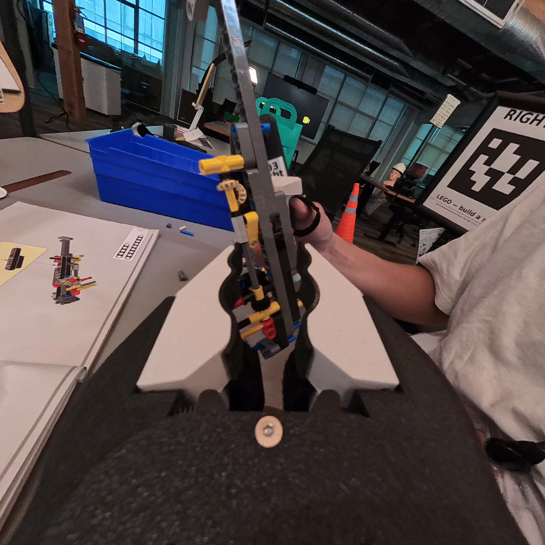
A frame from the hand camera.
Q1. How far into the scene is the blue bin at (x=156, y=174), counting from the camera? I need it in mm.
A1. Somewhere near 409 mm.

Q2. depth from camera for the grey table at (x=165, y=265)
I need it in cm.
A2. Approximately 34 cm.

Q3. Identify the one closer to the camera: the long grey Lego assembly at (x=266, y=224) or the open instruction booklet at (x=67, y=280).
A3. The long grey Lego assembly, by the look of it.

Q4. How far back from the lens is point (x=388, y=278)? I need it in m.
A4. The camera is 0.40 m from point (x=388, y=278).

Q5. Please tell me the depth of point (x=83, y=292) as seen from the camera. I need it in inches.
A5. Depth: 10 in.

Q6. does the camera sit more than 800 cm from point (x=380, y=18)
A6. no

